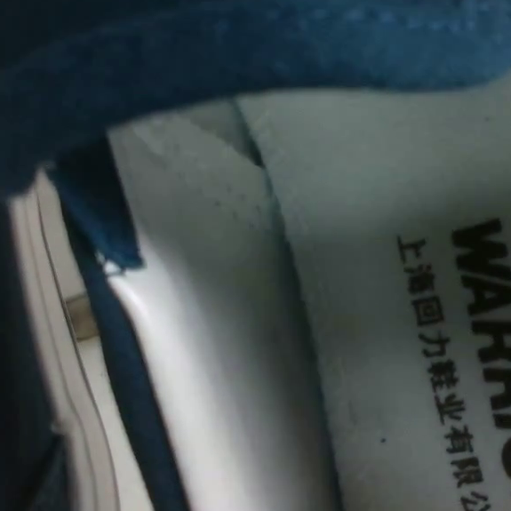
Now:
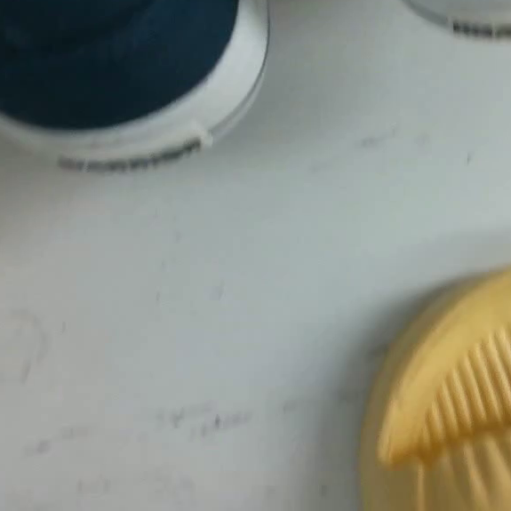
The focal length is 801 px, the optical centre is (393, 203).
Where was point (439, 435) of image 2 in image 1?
out of view
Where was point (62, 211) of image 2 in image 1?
out of view
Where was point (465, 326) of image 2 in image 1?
out of view
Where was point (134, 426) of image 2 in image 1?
out of view
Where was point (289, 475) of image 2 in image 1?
out of view
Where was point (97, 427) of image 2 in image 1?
out of view
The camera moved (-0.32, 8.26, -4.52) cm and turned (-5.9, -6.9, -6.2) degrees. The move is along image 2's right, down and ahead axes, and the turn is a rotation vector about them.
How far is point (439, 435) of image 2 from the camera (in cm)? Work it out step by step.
Match in image 1: out of view, so can't triangulate
Estimated depth ≈ 23.0 cm
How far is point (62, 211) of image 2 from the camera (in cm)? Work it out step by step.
Match in image 1: out of view, so can't triangulate
Estimated depth ≈ 26.7 cm
